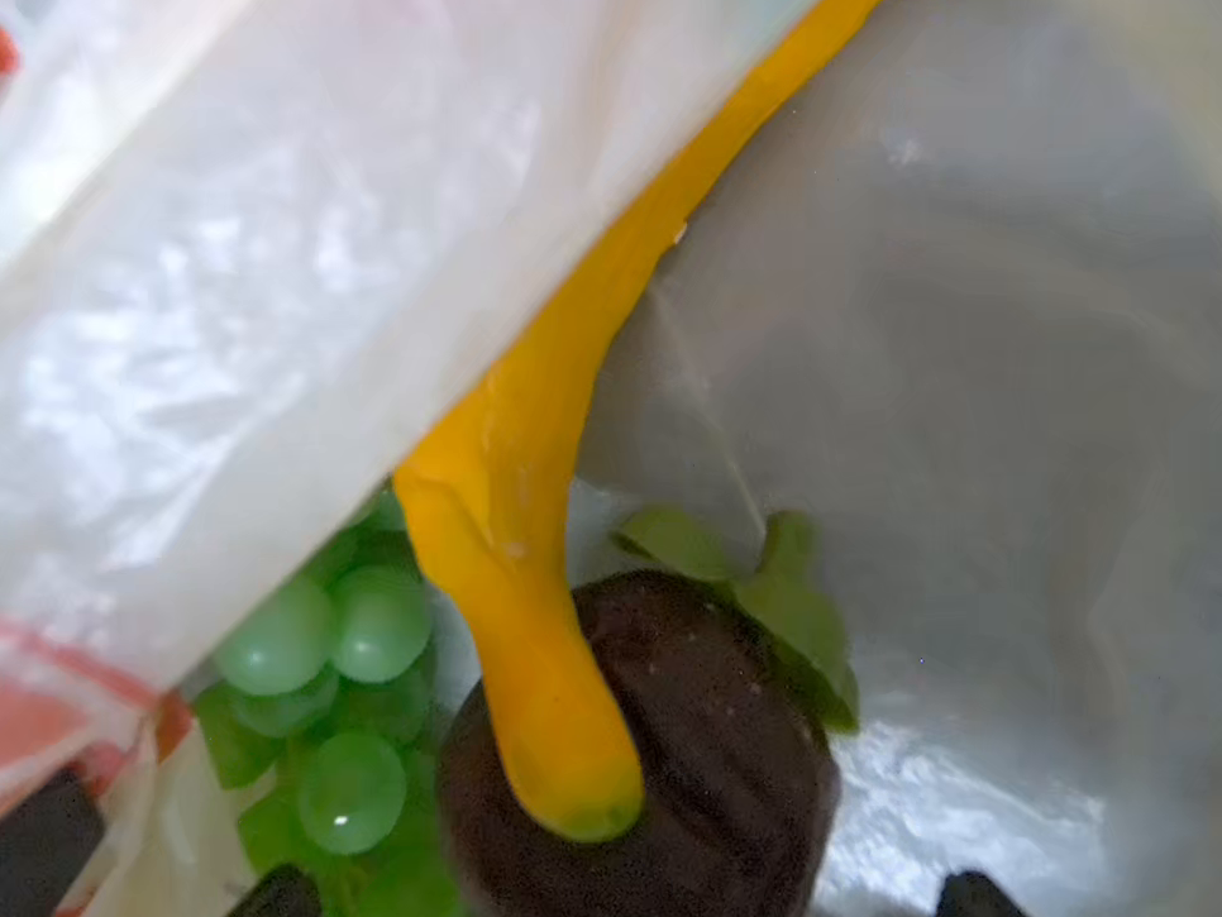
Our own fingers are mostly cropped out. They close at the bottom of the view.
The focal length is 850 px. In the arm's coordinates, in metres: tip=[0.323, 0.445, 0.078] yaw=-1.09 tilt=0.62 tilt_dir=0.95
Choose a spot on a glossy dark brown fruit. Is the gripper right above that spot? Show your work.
Glossy dark brown fruit: at (650, 884)
Where the gripper would land: (659, 850)
Gap right in the picture ≈ -0.001 m
Gap up in the picture ≈ -0.004 m
Picture right, in the arm's axes = (cos(yaw), sin(yaw)) = (cos(-1.09), sin(-1.09)) = (0.462, -0.887)
Picture up, in the arm's axes = (-sin(yaw), cos(yaw)) = (0.887, 0.462)
Move = gap right · picture right + gap up · picture up = -0.001 · (0.462, -0.887) + (-0.004) · (0.887, 0.462) = (-0.004, -0.001) m
Target = tip + move = (0.323, 0.445) + (-0.004, -0.001) = (0.319, 0.444) m
Distance to move = √((-0.004)² + (-0.001)²) = 0.004 m
Lined up (within 0.02 m)? 0.004 < 0.02, so yes
